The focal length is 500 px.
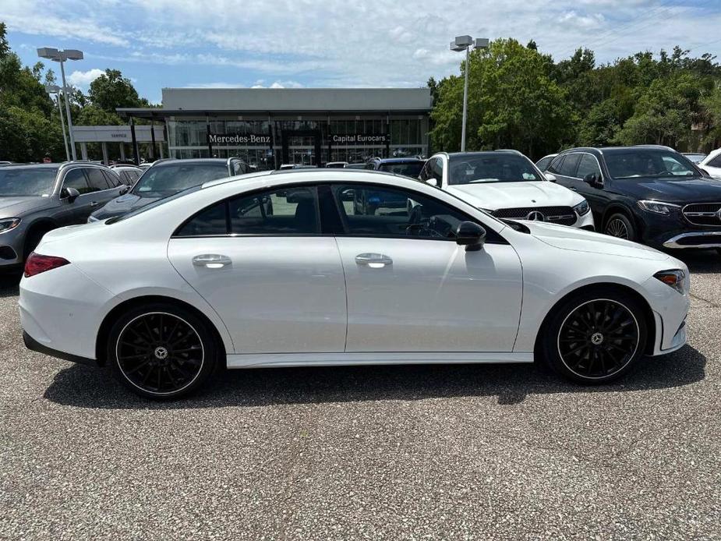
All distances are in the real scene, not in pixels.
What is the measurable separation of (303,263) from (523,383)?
1.91 m

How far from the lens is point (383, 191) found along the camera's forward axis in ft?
12.0

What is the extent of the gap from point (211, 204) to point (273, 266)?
66 cm

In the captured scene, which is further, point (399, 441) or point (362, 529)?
point (399, 441)

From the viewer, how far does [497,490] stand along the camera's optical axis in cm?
258

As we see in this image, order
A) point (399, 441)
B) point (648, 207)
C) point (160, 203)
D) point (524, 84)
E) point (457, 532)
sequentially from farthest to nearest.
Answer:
point (524, 84) → point (648, 207) → point (160, 203) → point (399, 441) → point (457, 532)

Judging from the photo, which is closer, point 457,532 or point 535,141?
point 457,532

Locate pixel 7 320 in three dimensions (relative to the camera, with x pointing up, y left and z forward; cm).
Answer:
(-56, 395, 558)

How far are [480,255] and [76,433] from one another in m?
2.92

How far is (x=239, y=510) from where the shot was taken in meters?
2.46

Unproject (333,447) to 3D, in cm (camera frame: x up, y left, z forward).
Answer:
(-106, 16, 301)

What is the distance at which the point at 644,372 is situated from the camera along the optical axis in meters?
3.98

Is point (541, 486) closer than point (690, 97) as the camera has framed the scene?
Yes

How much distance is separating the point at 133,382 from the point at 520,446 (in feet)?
8.64

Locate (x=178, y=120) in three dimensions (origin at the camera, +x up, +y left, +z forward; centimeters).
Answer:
(1429, 1730, 4753)

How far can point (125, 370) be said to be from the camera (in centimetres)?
351

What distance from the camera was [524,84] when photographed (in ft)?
134

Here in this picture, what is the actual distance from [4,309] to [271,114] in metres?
43.7

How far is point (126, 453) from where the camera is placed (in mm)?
2959

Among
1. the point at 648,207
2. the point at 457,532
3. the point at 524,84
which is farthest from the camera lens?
the point at 524,84

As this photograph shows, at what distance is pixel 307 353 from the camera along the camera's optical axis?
3.56m

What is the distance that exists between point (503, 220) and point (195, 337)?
253 cm

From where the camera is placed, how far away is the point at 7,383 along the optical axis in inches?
156
